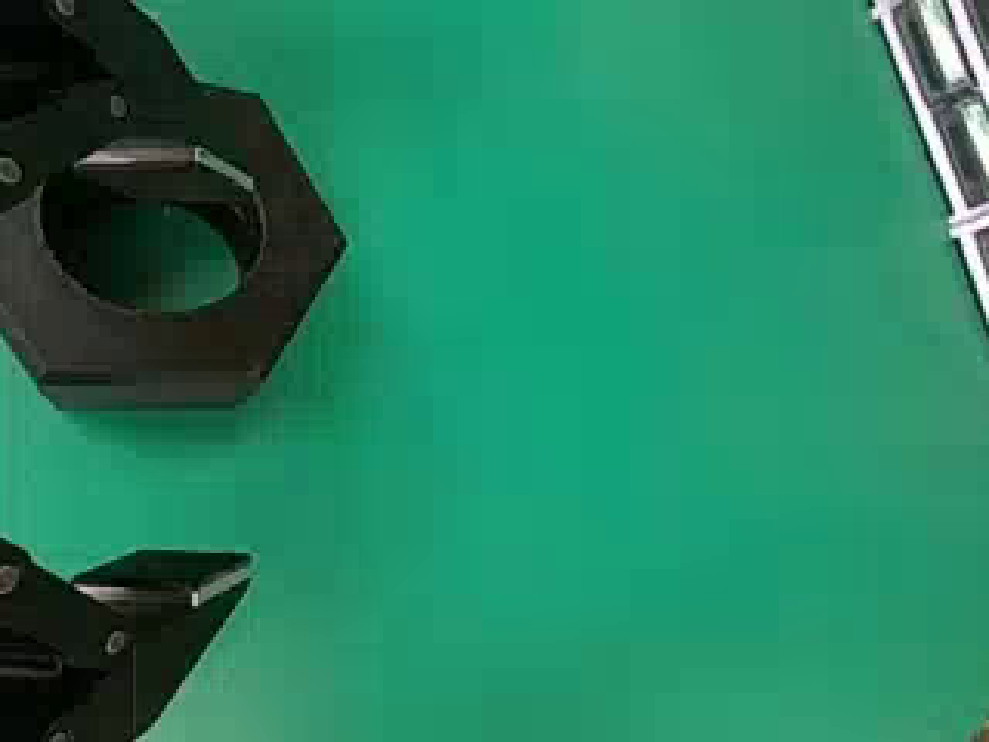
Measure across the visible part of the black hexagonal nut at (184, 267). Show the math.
Physical size ≈ 8.7 cm
Endpoints: (23, 364), (315, 189)
Size in pixels = √((315 − 23)² + (364 − 189)²) = 340 px
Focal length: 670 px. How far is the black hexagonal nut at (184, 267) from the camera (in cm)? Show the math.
Distance from the camera = focal length × physical size ÷ size in pixels = 670 × 8.7 ÷ 340 = 17.1 cm
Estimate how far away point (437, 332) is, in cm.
25.9
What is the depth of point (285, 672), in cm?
21.1
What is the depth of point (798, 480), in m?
0.356
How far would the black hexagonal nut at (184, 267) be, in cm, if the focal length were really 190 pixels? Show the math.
Distance from the camera = focal length × physical size ÷ size in pixels = 190 × 8.7 ÷ 340 = 4.9 cm
